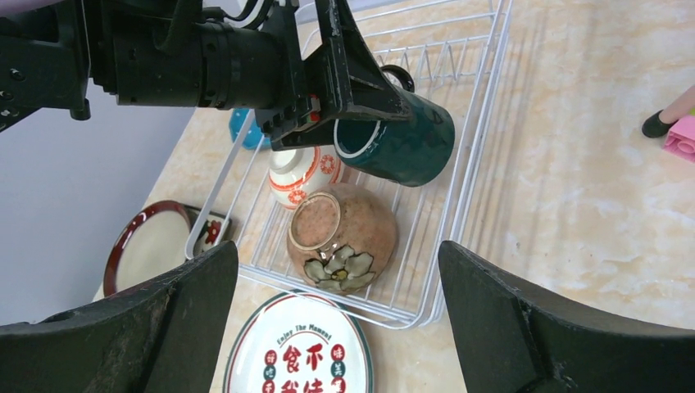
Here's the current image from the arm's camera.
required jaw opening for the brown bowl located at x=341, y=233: 4 in
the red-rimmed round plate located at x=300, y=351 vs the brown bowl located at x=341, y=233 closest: the brown bowl
